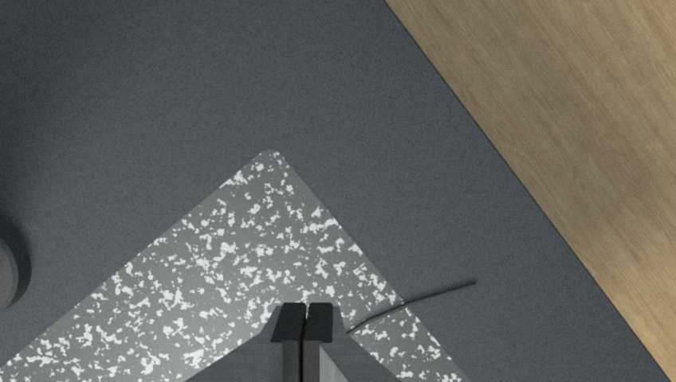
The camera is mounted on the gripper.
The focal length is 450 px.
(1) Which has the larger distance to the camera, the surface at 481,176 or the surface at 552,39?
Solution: surface at 552,39
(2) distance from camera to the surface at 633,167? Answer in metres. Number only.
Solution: 1.35
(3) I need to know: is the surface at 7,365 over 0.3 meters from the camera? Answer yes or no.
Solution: Yes
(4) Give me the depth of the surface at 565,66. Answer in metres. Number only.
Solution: 1.29
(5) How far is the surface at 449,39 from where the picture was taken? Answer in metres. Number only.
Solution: 1.27
